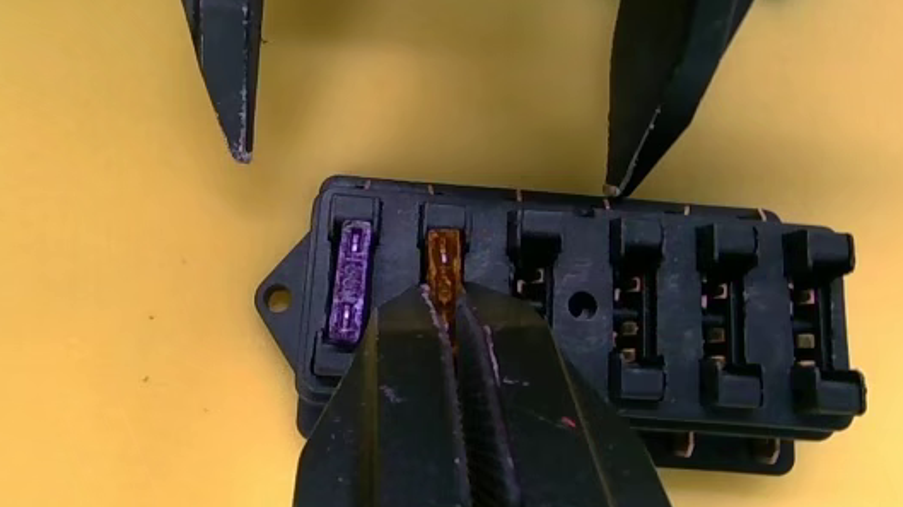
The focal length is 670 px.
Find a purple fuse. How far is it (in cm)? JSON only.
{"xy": [349, 285], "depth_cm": 10.9}
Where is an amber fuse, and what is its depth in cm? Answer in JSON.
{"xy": [439, 258], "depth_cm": 10.9}
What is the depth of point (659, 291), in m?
0.111
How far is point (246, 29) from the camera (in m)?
0.107
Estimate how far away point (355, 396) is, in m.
0.072
